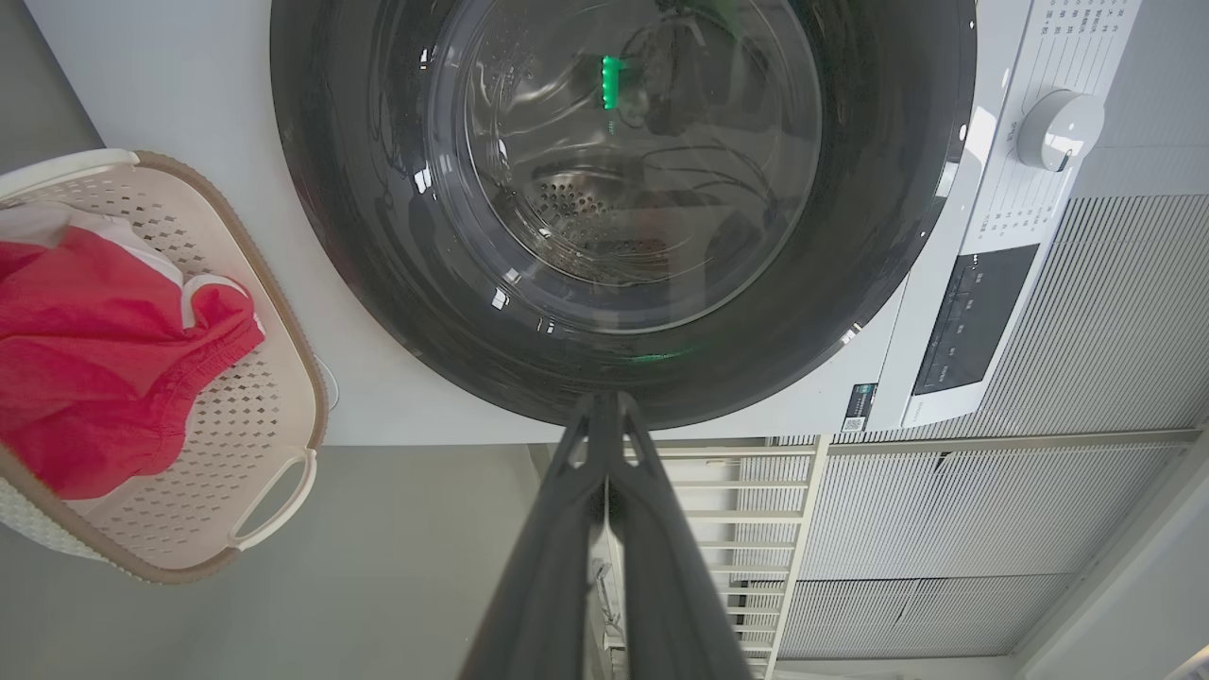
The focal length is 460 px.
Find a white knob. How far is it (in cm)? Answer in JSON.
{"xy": [1060, 130], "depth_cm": 31.4}
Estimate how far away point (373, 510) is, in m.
0.869
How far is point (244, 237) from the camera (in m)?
0.402
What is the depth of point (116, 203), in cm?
33.3
